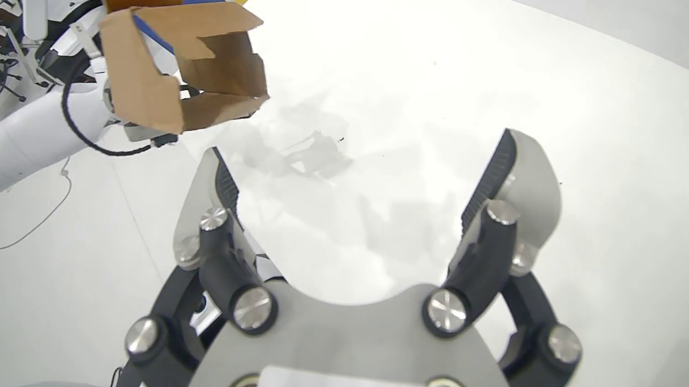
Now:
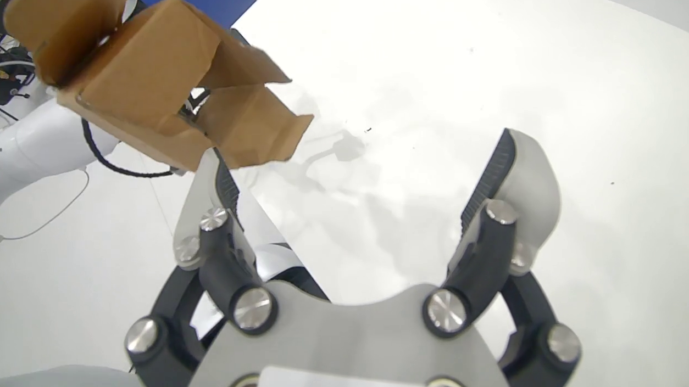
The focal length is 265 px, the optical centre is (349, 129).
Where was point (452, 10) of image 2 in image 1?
[417, 26]
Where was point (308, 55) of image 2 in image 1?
[283, 68]
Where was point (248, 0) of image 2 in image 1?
hidden
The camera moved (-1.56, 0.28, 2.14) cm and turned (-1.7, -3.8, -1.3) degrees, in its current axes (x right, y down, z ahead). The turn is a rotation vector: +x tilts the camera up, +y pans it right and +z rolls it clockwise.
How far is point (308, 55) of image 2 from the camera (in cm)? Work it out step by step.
Same point in image 1: (283, 68)
Lens distortion: small
Without the rotation = (283, 68) rotated by (1.7, 3.8, 1.3) degrees = (302, 59)
Shift in x = 302 - 308 = -6 px, too small to triangulate
Depth by eye ≈ 52.5 cm
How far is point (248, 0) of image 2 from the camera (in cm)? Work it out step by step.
Same point in image 1: hidden, so can't triangulate
Depth by eye ≈ 145.2 cm
